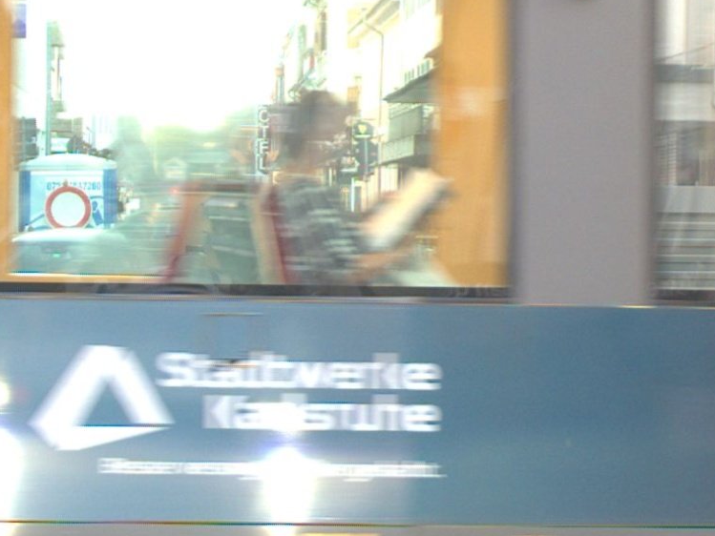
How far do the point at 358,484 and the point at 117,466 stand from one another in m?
0.70

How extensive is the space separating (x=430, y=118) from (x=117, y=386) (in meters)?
1.20

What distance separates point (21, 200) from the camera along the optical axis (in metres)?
9.42

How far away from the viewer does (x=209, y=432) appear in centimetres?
946

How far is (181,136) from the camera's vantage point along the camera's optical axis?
946cm

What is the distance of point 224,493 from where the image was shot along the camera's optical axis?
9.47m

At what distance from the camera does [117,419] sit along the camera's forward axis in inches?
373

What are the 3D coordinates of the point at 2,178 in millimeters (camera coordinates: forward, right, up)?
(9416, -1025, 256)

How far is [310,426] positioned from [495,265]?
0.80 m

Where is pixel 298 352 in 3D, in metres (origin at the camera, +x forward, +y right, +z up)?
(9.48, -0.17, -0.24)

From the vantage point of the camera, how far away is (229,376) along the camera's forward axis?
31.0 ft

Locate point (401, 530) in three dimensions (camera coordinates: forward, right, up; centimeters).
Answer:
(946, 13, -75)

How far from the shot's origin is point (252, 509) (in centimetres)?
949

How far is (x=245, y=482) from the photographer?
31.1 feet

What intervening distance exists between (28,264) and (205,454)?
75 centimetres

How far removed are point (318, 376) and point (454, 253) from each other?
2.49 ft

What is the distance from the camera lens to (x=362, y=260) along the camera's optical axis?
959 cm

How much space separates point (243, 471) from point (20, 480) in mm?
645
